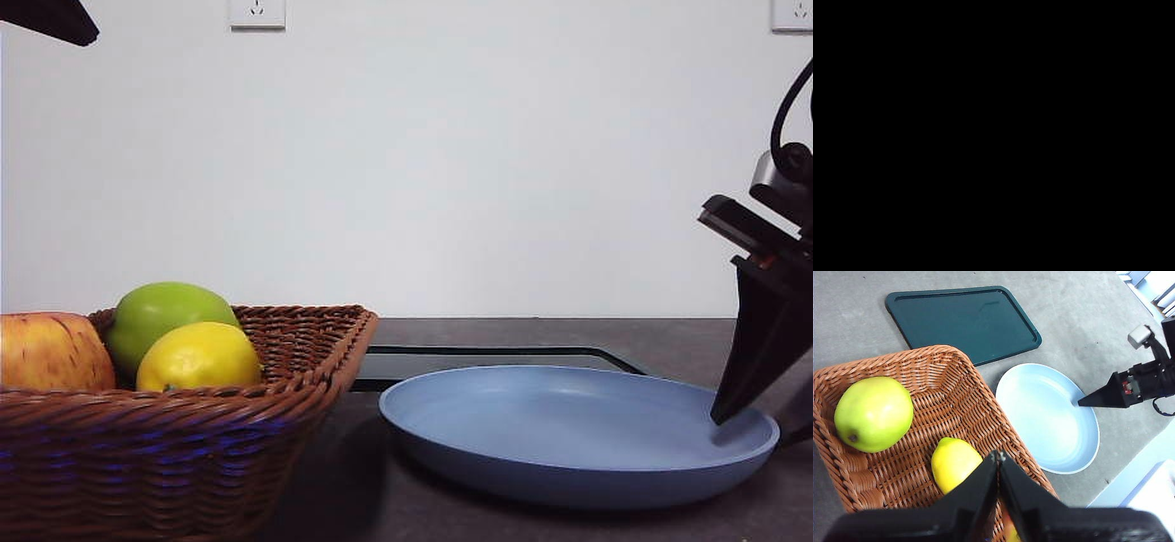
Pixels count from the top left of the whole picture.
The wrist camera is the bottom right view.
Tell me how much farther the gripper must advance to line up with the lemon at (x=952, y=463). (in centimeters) Looks like 11.9 centimeters.
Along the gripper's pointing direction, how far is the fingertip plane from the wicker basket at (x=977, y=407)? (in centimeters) Roughly 21.2 centimeters.
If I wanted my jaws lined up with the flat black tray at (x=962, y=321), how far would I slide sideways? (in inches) 2.5 inches to the left, more or less.
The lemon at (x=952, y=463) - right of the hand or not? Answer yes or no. No.
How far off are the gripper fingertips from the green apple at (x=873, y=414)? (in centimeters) 16.7 centimeters away.
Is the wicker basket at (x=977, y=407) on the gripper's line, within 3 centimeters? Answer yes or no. No.
